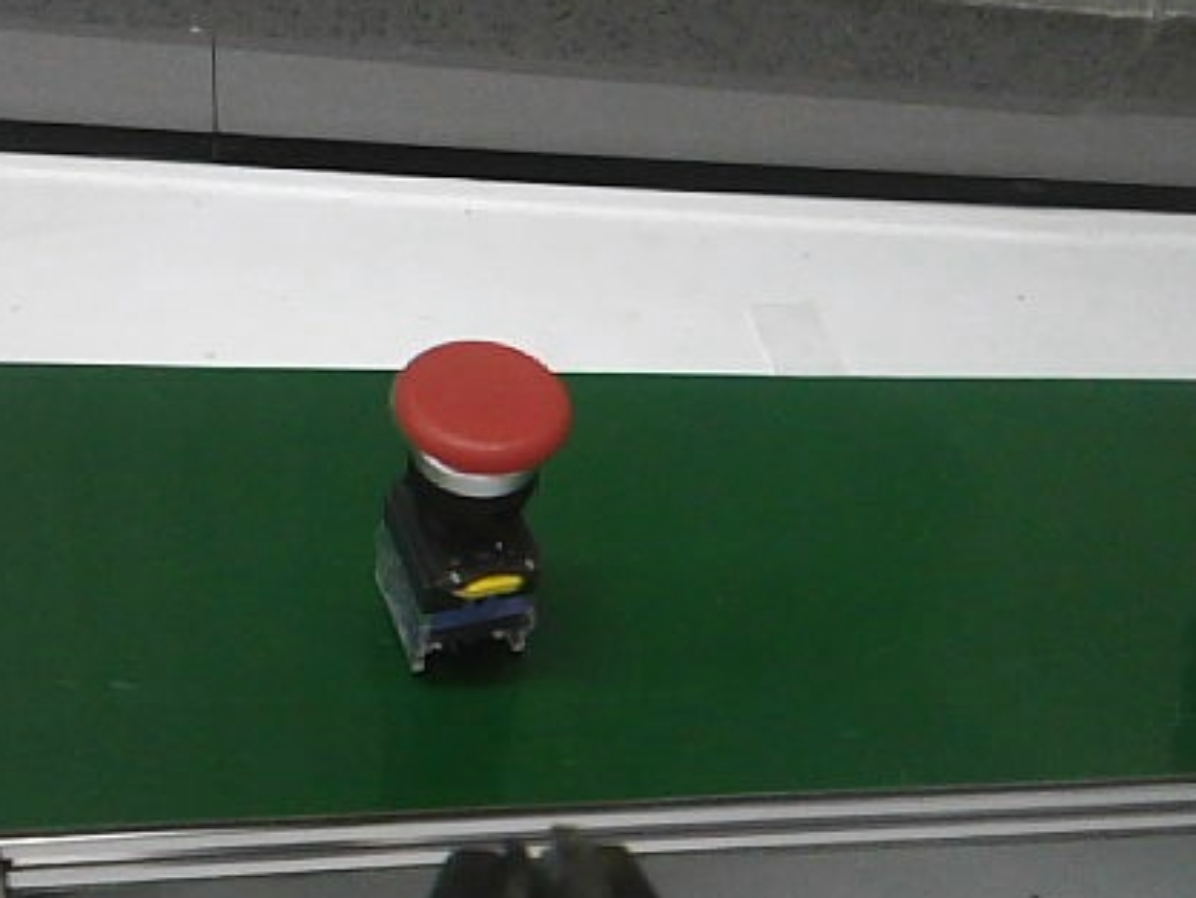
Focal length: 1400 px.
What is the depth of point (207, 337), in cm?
50.8
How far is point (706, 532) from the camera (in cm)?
38.4
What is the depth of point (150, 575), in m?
0.347
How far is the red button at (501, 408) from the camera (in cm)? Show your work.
Actual span ≈ 3.7 cm
Opposite edges: (394, 408), (569, 408)
Apparent span = 569 - 394 = 175 px
Distance = focal length × actual span / apparent span = 1400 × 3.7 / 175 = 29.6 cm
